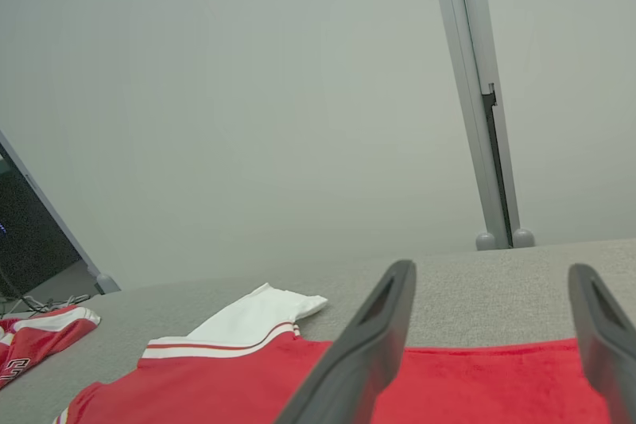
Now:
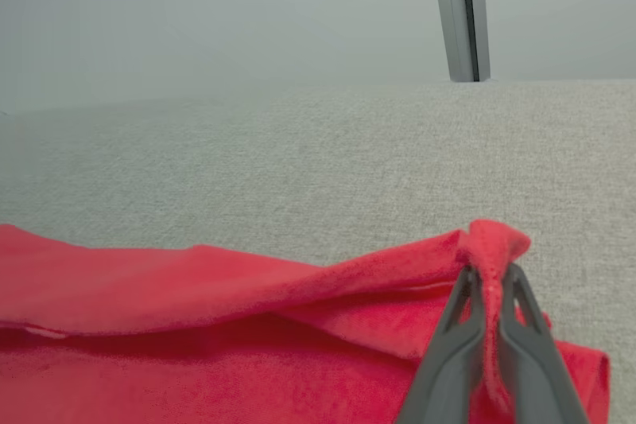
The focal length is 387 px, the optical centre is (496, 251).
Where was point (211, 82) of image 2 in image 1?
[292, 246]
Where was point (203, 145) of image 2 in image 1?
[327, 322]
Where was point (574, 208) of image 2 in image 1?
hidden
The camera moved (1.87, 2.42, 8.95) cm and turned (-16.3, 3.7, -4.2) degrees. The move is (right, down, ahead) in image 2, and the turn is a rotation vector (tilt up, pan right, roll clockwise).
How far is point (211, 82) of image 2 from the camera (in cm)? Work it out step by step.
In image 1: (292, 246)
Lens distortion: too large to triangulate
Estimated depth ≈ 64.1 cm
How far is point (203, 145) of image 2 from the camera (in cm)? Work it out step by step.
In image 1: (327, 322)
Lens distortion: too large to triangulate
Estimated depth ≈ 25.6 cm
